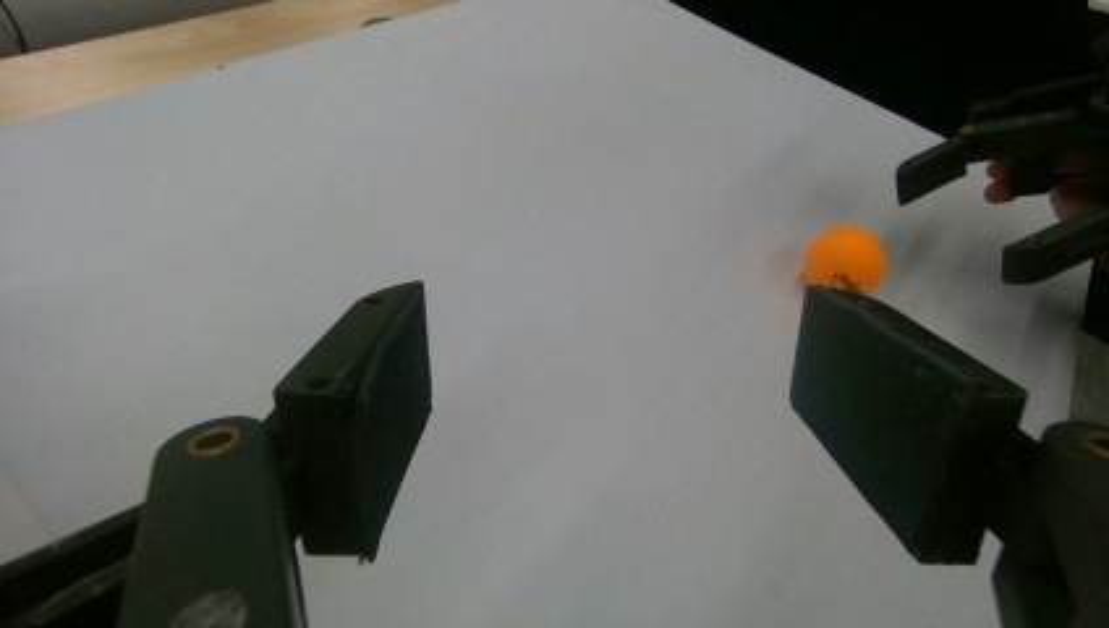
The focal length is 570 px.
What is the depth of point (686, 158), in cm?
38.3
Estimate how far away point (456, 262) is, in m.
0.28
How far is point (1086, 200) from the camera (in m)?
0.30
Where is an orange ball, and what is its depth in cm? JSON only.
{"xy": [846, 260], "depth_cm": 29.3}
